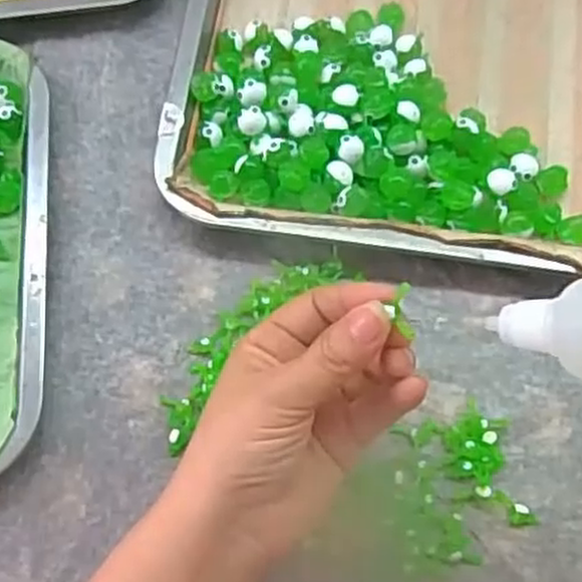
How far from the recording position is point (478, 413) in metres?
0.377

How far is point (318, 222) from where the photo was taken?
38.6 cm

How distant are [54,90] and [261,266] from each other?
0.155m

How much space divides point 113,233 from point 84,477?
12.6 cm

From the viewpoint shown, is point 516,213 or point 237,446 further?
point 516,213

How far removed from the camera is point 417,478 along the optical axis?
362mm

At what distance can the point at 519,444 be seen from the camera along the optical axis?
0.375m

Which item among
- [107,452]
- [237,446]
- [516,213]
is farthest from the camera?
[516,213]

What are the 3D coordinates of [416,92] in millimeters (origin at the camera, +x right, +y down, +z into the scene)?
(65, -104, 416)

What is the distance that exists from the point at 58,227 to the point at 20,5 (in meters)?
0.138

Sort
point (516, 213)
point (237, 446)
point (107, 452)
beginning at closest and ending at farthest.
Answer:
1. point (237, 446)
2. point (107, 452)
3. point (516, 213)

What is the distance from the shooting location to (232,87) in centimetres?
41.9

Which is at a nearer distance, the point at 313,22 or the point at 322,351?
the point at 322,351

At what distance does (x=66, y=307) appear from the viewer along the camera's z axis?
0.383 metres

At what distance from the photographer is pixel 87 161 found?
41.0 cm

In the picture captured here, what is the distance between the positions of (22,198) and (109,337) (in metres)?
0.086

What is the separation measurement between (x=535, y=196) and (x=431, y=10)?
0.428 feet

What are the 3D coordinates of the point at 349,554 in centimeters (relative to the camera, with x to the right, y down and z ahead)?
(2.6, 12.0, 34.9)

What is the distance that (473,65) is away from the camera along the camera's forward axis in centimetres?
44.8

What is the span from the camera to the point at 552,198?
41.2 cm

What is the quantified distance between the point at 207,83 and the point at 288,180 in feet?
0.229

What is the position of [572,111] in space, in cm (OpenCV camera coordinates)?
(15.1, -9.7, 43.5)
